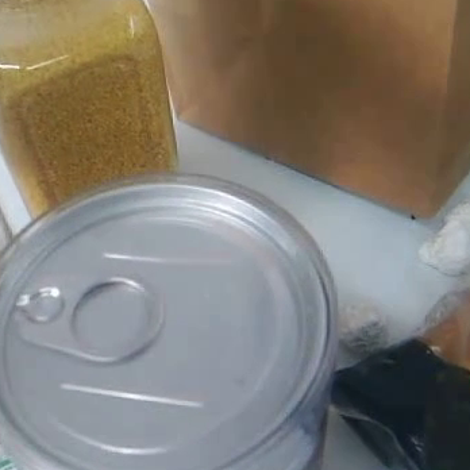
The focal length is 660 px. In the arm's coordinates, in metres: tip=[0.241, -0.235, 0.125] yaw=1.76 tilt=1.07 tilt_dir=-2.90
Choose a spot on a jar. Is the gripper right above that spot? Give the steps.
Jar: at (56, 35)
Going straight down, the gripper lands at: (174, 422)
Error right in the image ≈ -0.030 m
Error up in the image ≈ 0.108 m
Image right, in the arm's axes = (cos(yaw), sin(yaw)) = (cos(1.76), sin(1.76)) = (-0.188, 0.982)
Image up, in the arm's axes = (-sin(yaw), cos(yaw)) = (-0.982, -0.188)
Move = error right × image right + error up × image up = -0.030 × (-0.188, 0.982) + 0.108 × (-0.982, -0.188) = (-0.100, -0.050) m
Goal = tip + move = (0.241, -0.235) + (-0.100, -0.050) = (0.141, -0.285) m
Distance to move = √((-0.100)² + (-0.050)²) = 0.112 m
Lined up (within 0.02 m)? 0.112 ≥ 0.02, so no
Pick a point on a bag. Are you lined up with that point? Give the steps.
Bag: at (365, 68)
Going straight down, the gripper lands at: (174, 422)
Error right in the image ≈ 0.066 m
Error up in the image ≈ 0.149 m
Image right, in the arm's axes = (cos(yaw), sin(yaw)) = (cos(1.76), sin(1.76)) = (-0.188, 0.982)
Image up, in the arm's axes = (-sin(yaw), cos(yaw)) = (-0.982, -0.188)
Move = error right × image right + error up × image up = 0.066 × (-0.188, 0.982) + 0.149 × (-0.982, -0.188) = (-0.159, 0.037) m
Goal = tip + move = (0.241, -0.235) + (-0.159, 0.037) = (0.082, -0.198) m
Distance to move = √((-0.159)² + 0.037²) = 0.163 m
Lined up (within 0.02 m)? 0.163 ≥ 0.02, so no
